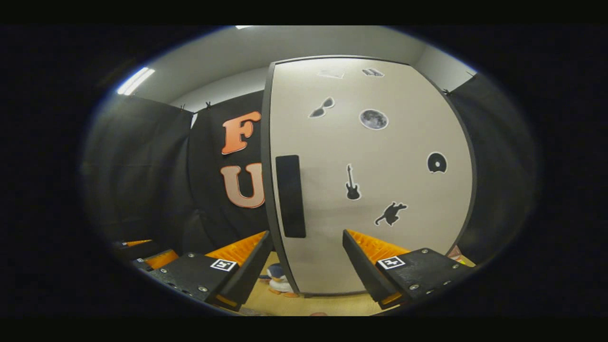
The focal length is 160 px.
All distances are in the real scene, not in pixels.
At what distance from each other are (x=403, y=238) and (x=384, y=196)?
6.8cm

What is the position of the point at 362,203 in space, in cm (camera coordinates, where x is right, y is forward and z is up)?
(6.3, 14.8, -2.0)

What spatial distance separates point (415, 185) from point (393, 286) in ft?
0.431

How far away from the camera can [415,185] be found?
0.136m

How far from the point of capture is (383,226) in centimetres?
14.8

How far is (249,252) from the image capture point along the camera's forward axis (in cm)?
9.6

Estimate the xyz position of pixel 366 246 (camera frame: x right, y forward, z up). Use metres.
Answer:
(0.050, 0.101, -0.051)

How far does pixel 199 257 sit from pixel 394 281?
0.108 meters

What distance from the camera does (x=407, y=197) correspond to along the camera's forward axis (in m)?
0.139

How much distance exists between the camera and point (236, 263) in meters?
0.072

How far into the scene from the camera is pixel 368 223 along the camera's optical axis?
0.491 ft

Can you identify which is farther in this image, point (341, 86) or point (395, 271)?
point (341, 86)

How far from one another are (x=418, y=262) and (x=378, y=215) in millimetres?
93

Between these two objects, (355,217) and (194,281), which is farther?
(355,217)

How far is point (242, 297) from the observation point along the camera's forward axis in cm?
6.1

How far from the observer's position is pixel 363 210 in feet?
0.489

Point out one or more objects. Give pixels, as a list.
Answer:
- cabinet door (379, 190)
- handle (290, 195)
